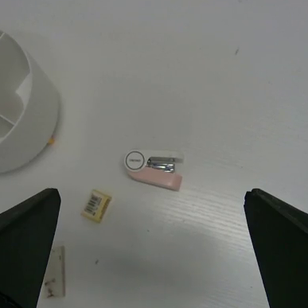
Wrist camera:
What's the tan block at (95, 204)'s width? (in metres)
About 0.024 metres

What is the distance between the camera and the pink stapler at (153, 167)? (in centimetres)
About 34.5 centimetres

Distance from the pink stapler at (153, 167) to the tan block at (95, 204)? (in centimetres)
About 7.6 centimetres

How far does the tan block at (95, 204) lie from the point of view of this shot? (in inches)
About 13.8 inches

